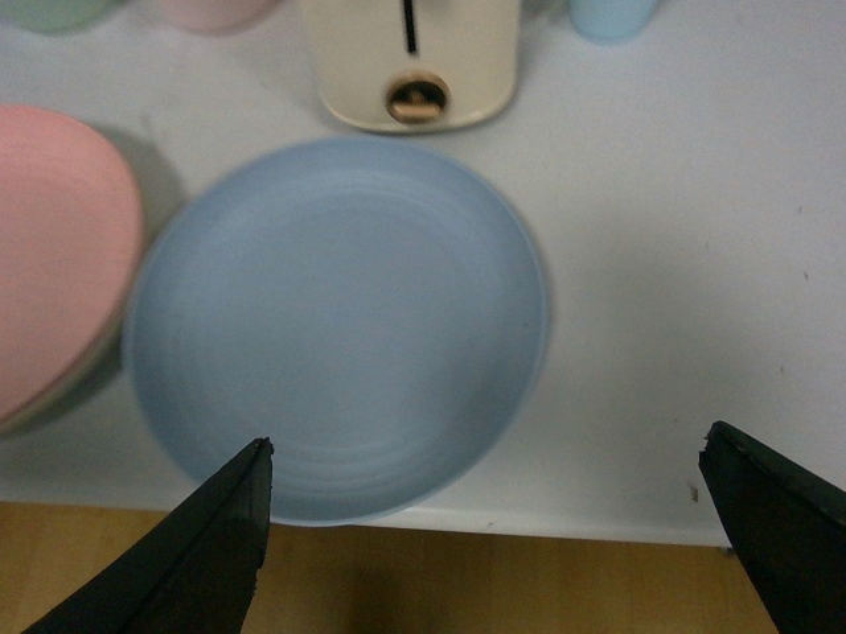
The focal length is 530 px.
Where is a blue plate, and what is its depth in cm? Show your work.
Position in the image: (341, 304)
Edges: (156, 434), (521, 226)
Span in pixels = sqrt((521 - 156)^2 + (434 - 226)^2) = 420 px
Physical span: about 23.1 cm
Depth = focal length * physical span / span in pixels = 530 * 23.1 / 420 = 29.1 cm
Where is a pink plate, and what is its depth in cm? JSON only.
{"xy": [72, 217], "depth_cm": 34.3}
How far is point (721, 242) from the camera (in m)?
0.328
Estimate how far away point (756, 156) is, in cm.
35.6
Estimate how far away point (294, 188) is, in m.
0.348
